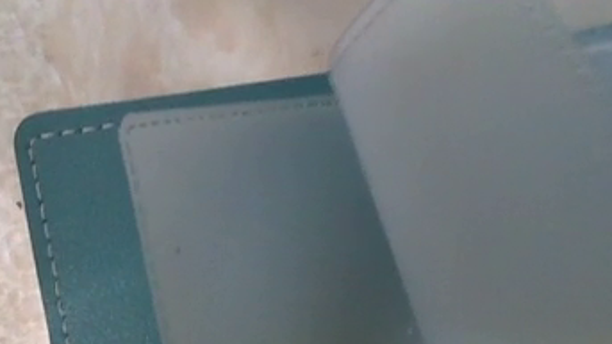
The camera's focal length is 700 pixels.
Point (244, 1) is 0 cm above the table.
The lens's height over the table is 8 cm.
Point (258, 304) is 4 cm above the table.
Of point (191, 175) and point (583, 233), point (583, 233) is lower.
